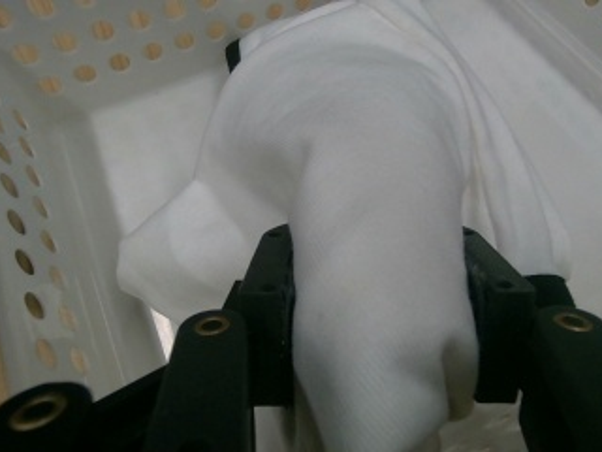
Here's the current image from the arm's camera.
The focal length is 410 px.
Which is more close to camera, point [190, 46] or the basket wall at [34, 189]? basket wall at [34, 189]
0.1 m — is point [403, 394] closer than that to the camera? yep
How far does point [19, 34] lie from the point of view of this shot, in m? 0.161
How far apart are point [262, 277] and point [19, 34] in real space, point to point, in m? 0.154
